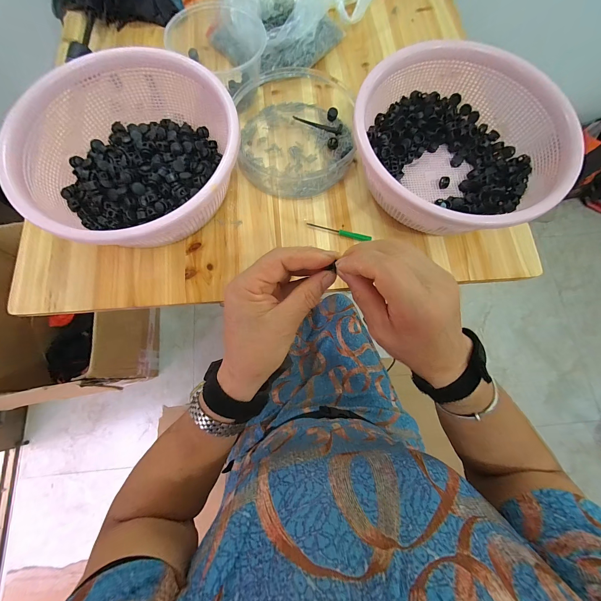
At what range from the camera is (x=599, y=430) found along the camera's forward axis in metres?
1.052

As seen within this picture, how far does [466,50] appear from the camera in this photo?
329mm

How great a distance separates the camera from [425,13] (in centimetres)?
54.6

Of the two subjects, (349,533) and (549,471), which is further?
(549,471)

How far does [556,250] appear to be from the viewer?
133.1 centimetres

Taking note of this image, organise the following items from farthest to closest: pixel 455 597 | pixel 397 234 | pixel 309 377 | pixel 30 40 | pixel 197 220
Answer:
pixel 30 40
pixel 309 377
pixel 397 234
pixel 197 220
pixel 455 597

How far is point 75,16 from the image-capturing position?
0.504 meters

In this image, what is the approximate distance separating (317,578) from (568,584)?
0.165 meters

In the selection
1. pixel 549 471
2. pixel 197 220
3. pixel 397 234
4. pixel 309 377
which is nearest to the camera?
pixel 549 471

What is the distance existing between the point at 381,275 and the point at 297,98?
0.460 metres

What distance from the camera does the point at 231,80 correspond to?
0.476 meters

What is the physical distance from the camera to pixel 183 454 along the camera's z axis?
0.247m

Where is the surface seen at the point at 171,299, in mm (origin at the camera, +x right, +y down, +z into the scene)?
(-182, -1, 382)

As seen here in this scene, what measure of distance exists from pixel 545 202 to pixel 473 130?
209 millimetres

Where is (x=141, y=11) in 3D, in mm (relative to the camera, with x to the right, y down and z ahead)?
(-293, -532, 500)

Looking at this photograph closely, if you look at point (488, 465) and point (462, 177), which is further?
point (462, 177)

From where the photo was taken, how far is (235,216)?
418 millimetres

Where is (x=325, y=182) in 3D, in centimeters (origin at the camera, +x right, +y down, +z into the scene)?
(3.8, -18.5, 42.5)

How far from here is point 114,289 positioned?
0.388 metres

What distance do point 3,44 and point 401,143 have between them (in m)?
1.331

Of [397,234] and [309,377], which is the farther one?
[309,377]

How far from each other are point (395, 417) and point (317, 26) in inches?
27.80

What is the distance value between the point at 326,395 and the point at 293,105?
20.97 inches
